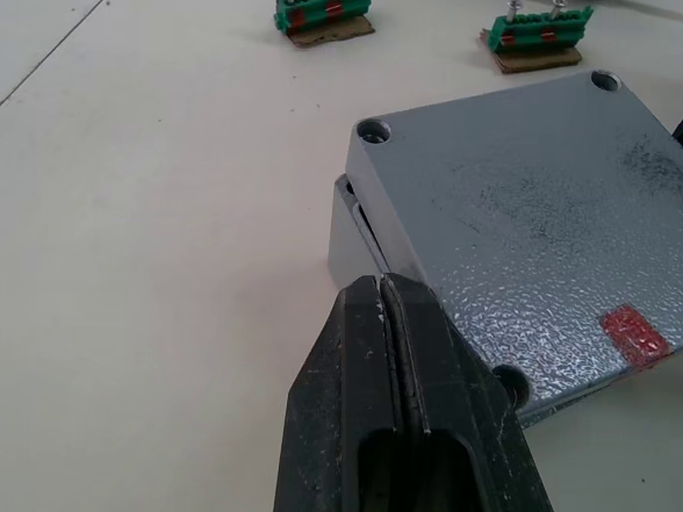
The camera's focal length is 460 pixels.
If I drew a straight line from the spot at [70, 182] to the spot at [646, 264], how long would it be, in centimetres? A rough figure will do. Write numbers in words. Seventeen centimetres
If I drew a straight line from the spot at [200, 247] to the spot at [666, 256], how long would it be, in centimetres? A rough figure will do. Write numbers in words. Thirteen centimetres
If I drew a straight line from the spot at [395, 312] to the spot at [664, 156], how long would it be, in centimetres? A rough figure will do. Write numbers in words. Nine centimetres
